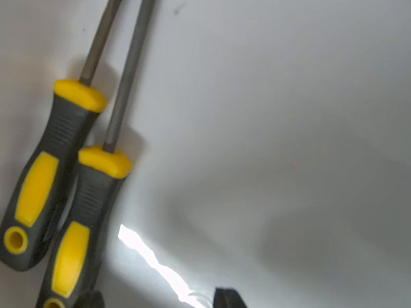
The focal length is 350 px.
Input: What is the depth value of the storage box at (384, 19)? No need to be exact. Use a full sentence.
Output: The storage box at (384, 19) has a depth from the camera of 4 inches.
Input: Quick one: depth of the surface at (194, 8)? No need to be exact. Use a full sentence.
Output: From the viewpoint of this photo, the surface at (194, 8) is 4 inches away.
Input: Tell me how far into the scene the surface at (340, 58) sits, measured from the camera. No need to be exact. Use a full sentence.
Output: The estimated depth of the surface at (340, 58) from the camera is 4 inches.
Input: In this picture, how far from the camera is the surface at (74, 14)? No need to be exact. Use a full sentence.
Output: Measured from the camera, the surface at (74, 14) is 4 inches away.
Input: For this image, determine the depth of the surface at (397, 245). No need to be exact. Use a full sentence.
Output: From where the picture was taken, the surface at (397, 245) is about 5 inches away.
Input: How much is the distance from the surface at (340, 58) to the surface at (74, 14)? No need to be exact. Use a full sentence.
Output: The vector from the surface at (340, 58) to the surface at (74, 14) has a length of 3 inches.
